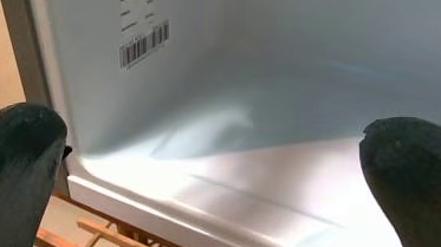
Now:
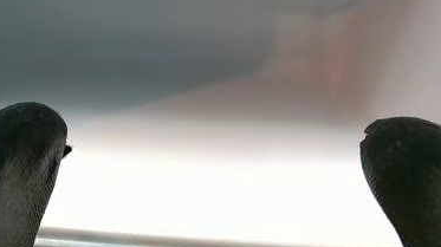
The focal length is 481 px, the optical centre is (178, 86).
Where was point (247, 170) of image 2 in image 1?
hidden
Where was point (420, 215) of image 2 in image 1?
on the gripper
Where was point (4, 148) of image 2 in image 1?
on the gripper
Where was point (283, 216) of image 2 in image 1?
out of view
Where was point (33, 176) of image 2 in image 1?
on the gripper
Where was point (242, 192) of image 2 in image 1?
out of view
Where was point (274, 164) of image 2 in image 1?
out of view
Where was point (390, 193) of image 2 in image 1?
on the gripper
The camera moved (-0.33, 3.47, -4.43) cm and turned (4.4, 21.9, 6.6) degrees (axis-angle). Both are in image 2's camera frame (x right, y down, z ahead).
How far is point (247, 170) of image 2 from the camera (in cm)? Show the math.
Match in image 1: hidden, so can't triangulate
Depth by eye ≈ 33.2 cm
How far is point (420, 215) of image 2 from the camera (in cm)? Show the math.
Match in image 1: it moves with the camera, so can't triangulate
Depth by eye ≈ 8.2 cm
